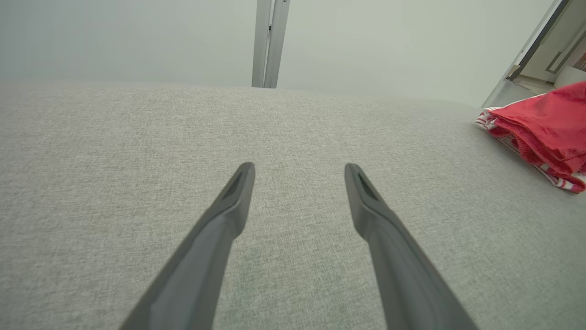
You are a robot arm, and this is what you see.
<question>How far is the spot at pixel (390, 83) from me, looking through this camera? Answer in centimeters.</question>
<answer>77.0</answer>
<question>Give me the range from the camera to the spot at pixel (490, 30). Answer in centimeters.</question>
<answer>73.6</answer>
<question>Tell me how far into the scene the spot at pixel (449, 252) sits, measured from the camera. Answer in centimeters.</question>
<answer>16.9</answer>
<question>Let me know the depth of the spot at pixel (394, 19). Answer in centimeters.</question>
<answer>63.3</answer>
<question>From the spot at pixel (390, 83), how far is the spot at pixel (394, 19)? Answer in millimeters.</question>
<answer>202</answer>
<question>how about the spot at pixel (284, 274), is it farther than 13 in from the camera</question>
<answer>Nope</answer>
